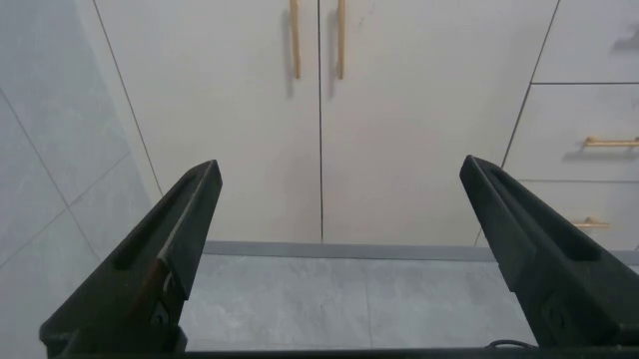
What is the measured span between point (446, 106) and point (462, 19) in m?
0.156

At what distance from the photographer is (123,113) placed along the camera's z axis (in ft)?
2.169

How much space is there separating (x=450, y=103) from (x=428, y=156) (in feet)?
0.402

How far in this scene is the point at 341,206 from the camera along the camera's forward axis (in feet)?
2.638

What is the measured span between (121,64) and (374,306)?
782 mm

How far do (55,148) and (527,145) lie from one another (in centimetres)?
88.6

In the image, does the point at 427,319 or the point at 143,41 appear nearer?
the point at 143,41

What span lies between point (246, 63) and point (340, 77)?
177mm

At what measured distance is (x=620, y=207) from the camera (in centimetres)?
79.0

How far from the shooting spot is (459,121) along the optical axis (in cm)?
66.0

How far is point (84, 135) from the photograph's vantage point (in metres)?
0.580

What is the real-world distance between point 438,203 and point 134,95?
2.312 ft

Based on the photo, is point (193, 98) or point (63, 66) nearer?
point (63, 66)

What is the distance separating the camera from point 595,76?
0.610 m

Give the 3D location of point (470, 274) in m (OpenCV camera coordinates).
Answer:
(0.427, 0.248, 0.909)

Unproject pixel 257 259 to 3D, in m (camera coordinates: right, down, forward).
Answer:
(-0.175, 0.215, 0.953)

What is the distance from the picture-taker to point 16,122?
459 mm

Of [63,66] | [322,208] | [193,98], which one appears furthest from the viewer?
[322,208]

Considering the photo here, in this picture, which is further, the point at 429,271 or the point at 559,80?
the point at 429,271

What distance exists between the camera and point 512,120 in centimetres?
65.5

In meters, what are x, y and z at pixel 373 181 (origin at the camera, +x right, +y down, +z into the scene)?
(0.130, -0.008, 0.756)

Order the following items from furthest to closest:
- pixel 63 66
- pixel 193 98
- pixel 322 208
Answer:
pixel 322 208
pixel 193 98
pixel 63 66

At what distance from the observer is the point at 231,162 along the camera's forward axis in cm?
73.0
